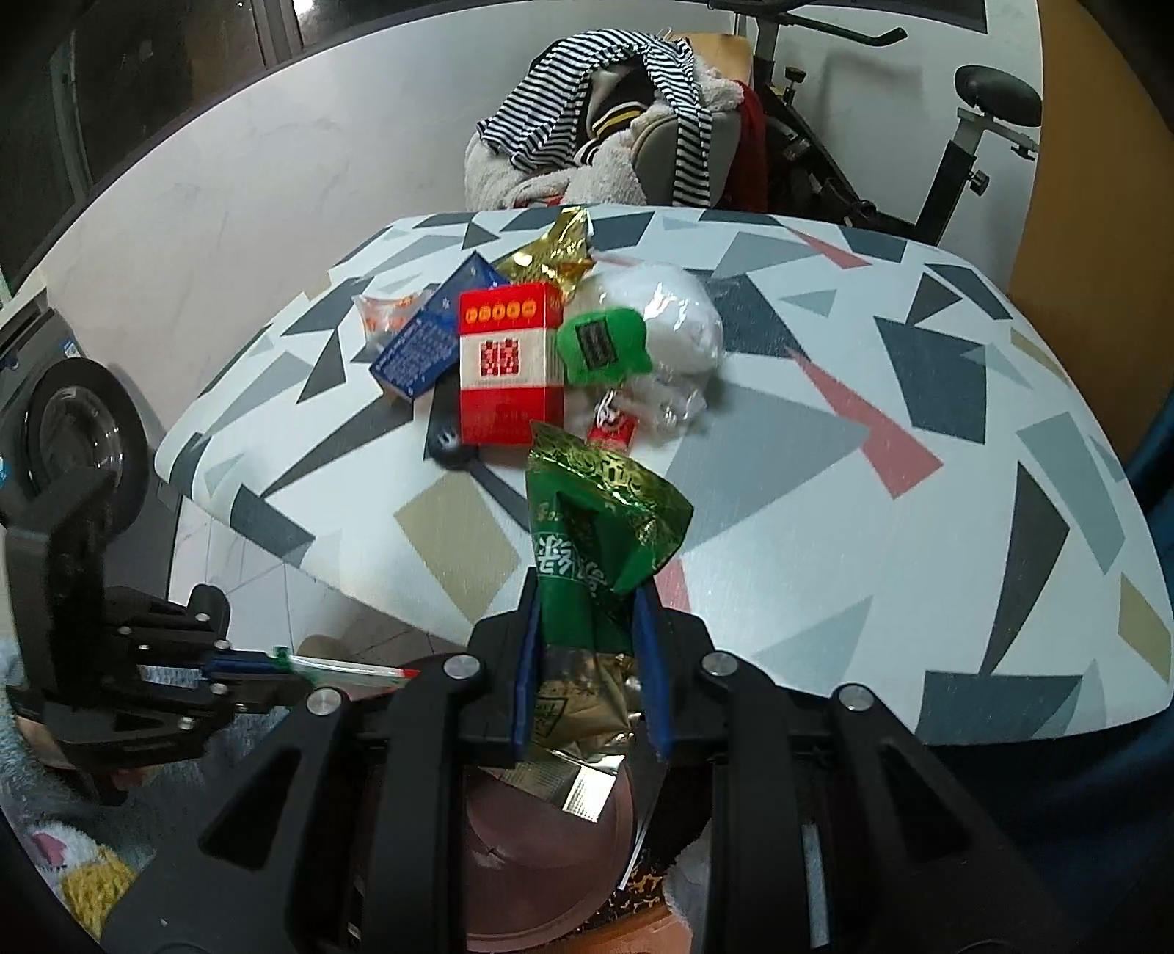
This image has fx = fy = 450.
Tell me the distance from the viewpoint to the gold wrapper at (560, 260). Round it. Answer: 0.25m
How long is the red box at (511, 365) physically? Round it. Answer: 0.09m
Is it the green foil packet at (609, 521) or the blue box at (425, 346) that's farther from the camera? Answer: the blue box
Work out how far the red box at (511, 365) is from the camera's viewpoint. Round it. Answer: 0.23m
